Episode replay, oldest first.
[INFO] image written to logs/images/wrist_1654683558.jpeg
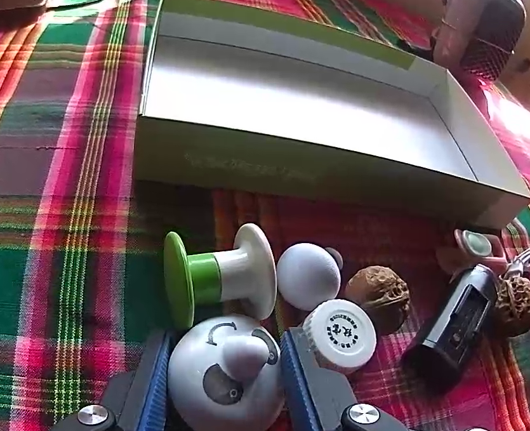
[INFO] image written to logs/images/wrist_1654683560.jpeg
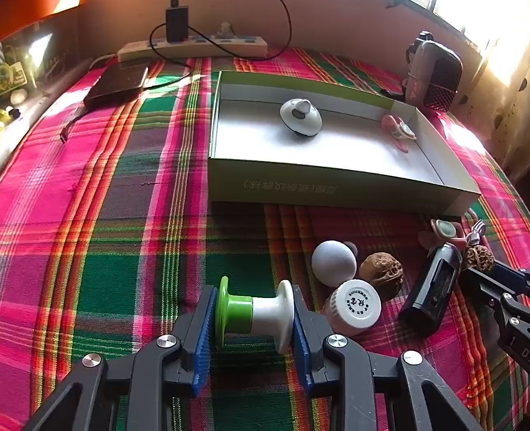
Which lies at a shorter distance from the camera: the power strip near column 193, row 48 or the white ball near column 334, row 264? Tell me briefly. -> Closer: the white ball
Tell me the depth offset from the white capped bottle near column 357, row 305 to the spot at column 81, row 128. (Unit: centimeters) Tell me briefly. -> The spot at column 81, row 128 is 8.7 centimeters farther back.
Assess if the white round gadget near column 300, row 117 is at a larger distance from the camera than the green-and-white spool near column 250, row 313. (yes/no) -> Yes
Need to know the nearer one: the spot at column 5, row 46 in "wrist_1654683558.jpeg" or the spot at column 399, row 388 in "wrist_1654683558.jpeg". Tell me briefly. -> The spot at column 399, row 388 in "wrist_1654683558.jpeg" is closer.
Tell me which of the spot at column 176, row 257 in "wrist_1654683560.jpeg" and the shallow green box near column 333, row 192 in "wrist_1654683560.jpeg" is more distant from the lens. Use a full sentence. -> The shallow green box near column 333, row 192 in "wrist_1654683560.jpeg", it's more distant.
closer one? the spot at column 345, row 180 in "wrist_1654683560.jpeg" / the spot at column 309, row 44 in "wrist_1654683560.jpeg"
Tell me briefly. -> I'd say the spot at column 345, row 180 in "wrist_1654683560.jpeg".
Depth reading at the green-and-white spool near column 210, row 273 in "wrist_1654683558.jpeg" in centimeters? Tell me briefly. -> Roughly 12.0 centimeters.
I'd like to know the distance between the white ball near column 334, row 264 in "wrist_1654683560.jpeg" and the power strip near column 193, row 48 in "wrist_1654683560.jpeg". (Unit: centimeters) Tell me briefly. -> My estimate is 39.7 centimeters.
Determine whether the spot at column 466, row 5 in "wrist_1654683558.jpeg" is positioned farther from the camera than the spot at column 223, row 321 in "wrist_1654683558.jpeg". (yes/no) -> Yes
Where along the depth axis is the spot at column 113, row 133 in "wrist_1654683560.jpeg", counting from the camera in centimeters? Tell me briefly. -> The depth is 19.8 centimeters.
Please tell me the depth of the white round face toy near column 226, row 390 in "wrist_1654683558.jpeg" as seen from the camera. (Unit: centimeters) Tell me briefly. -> Maybe 10.3 centimeters.
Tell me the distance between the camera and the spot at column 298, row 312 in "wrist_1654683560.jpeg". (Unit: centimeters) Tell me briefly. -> Around 9.4 centimeters.
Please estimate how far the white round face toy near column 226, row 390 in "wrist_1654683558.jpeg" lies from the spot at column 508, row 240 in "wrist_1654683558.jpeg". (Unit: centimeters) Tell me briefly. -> Roughly 22.6 centimeters.
